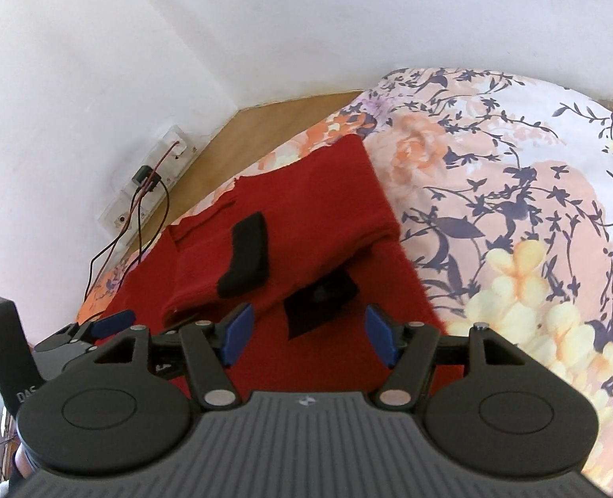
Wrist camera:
Which is further into the scene, the spot at pixel (209,381) or the spot at pixel (178,446)?
spot at pixel (209,381)
Need to know the nearer one: the spot at pixel (279,163) or the spot at pixel (331,218).
spot at pixel (331,218)
what is distance of the spot at pixel (307,203) to the camera
Report lengths in cm.
29.2
Checking: how far is the spot at pixel (62,157) from my camera right now? Report lengths in cm.
41.9
